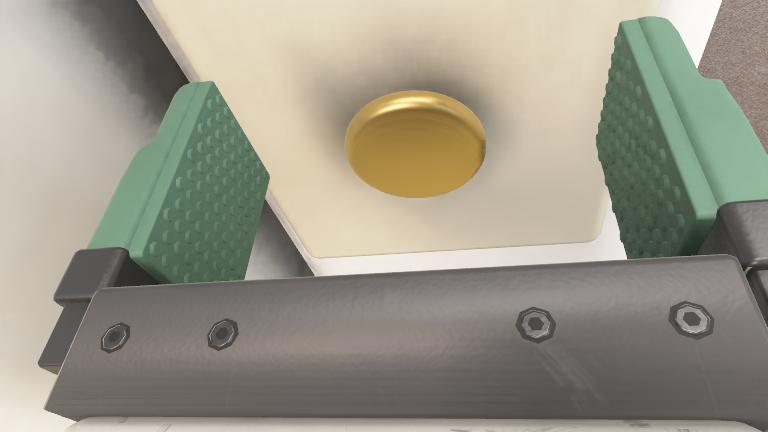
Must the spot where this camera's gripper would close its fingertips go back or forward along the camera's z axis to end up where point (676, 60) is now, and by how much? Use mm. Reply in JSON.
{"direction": "back", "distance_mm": 36}

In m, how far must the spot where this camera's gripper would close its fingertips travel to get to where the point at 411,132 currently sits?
0.027

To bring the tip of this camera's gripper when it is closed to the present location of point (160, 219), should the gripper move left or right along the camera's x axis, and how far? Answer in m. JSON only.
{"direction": "left", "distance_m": 0.053}

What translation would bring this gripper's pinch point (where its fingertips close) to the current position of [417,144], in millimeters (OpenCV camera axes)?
(4, 4, 31)

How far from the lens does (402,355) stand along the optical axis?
2.47 inches

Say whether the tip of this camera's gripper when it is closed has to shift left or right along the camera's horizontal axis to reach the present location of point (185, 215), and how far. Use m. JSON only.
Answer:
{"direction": "left", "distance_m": 0.051}

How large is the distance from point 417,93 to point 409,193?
1.70 inches

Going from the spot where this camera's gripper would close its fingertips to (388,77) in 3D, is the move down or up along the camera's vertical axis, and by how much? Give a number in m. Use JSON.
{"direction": "up", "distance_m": 0.022}

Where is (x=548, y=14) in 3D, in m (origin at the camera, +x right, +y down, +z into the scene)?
(0.050, -0.062, 0.150)

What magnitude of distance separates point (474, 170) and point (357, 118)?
4.4 centimetres

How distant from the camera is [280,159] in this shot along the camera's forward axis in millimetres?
211

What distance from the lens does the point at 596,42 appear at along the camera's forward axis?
0.157m

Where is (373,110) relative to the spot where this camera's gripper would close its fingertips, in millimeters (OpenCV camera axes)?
(-11, -5, 22)

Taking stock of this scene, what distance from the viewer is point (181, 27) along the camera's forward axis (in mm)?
161

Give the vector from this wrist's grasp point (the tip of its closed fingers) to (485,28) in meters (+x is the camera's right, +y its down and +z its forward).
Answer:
(0.025, -0.032, 0.027)

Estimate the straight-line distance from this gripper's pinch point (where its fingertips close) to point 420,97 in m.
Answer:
0.021

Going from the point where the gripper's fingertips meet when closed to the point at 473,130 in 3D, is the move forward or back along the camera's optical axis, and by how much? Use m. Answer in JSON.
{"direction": "forward", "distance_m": 0.025}

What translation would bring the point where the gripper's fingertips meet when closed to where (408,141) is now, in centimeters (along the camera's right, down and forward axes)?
(0.1, 0.3, 3.0)

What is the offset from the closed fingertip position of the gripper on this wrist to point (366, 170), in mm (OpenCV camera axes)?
(-14, 11, 43)

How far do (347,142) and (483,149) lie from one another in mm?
45
